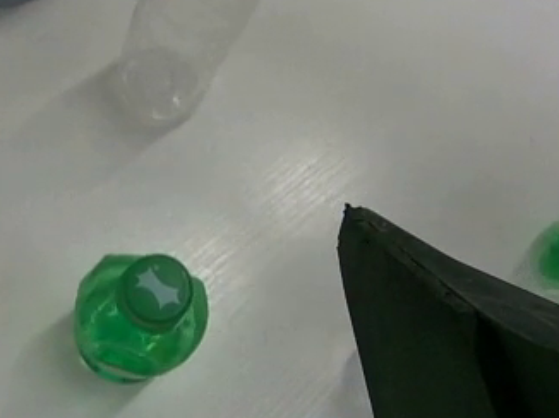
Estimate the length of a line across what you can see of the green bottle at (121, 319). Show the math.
Actual size ≈ 6.3 cm
Endpoints: (74, 319), (206, 319)
Size in pixels = 206 − 74 = 132 px
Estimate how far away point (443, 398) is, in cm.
9.1
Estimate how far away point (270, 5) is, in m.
0.53
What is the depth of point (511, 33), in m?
0.55
